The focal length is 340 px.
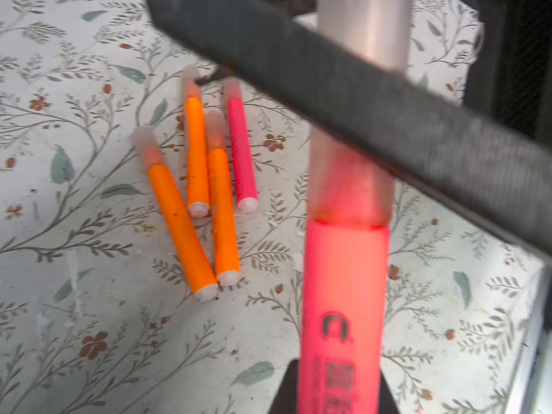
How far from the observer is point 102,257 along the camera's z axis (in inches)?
9.65

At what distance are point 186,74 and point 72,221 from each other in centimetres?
14.3

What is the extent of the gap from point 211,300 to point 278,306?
0.044 m

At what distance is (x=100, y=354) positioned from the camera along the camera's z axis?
222 millimetres

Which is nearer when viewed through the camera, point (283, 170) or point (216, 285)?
point (216, 285)

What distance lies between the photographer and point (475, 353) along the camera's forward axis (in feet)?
0.769

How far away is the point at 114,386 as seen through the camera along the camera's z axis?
0.215 m

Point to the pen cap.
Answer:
(361, 39)

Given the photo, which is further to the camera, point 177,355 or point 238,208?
point 238,208

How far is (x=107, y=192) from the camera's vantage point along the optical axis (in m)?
0.265

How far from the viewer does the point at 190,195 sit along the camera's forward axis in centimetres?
25.6

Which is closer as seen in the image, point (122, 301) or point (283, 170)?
point (122, 301)

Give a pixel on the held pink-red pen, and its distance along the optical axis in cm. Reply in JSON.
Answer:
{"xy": [343, 300], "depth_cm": 5.8}

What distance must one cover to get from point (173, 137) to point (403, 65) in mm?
260

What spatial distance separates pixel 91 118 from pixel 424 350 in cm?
30.2

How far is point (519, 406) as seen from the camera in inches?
8.73

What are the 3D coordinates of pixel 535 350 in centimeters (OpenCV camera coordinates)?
(19.8, 10.3, 23.8)

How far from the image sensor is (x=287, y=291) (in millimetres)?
244

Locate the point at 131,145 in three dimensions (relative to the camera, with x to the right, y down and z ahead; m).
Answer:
(-0.109, -0.046, 0.281)
